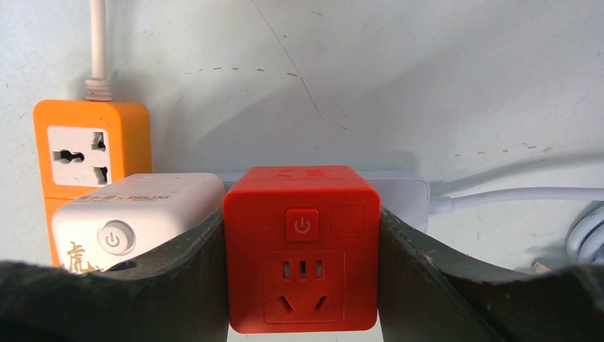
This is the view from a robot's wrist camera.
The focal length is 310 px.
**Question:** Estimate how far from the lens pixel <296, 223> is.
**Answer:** From the lens, pixel <296, 223> is about 110 millimetres away.

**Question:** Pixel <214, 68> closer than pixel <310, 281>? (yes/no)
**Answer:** no

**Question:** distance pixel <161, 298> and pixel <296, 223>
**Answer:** Straight-line distance, pixel <161, 298> to pixel <296, 223>: 54 millimetres.

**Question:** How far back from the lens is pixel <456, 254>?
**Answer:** Along the camera's viewing axis, pixel <456, 254> is 85 millimetres out.

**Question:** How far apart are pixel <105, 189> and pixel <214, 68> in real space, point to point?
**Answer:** The segment joining pixel <105, 189> and pixel <214, 68> has a length of 93 millimetres.

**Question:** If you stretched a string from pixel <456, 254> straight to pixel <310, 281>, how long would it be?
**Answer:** The segment joining pixel <456, 254> and pixel <310, 281> has a length of 52 millimetres.

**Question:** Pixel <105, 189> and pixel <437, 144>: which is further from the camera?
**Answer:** Between pixel <437, 144> and pixel <105, 189>, the one that lies farther from the camera is pixel <437, 144>.

